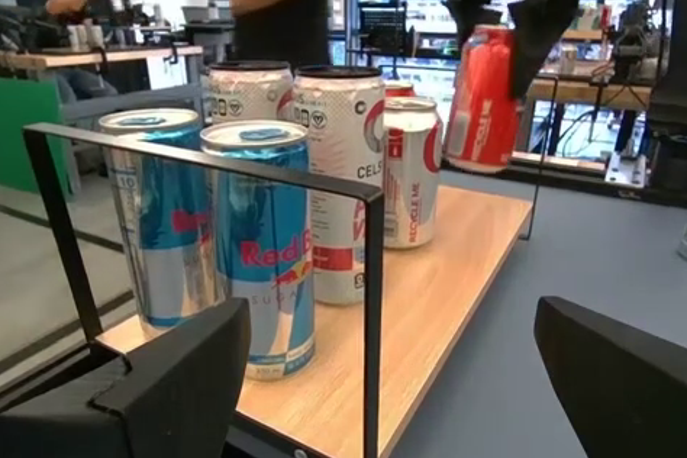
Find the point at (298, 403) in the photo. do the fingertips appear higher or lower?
Higher

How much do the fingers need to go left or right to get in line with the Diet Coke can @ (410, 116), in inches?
1.5 in right

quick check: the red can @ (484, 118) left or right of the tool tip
Right

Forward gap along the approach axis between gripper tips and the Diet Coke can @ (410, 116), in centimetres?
Approx. 28.4 cm

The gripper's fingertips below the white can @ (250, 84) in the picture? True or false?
True

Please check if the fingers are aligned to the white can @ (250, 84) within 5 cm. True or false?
False

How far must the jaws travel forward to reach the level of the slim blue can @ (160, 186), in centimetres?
Approx. 14.5 cm

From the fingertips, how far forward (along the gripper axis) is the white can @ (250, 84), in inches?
Approx. 8.5 in

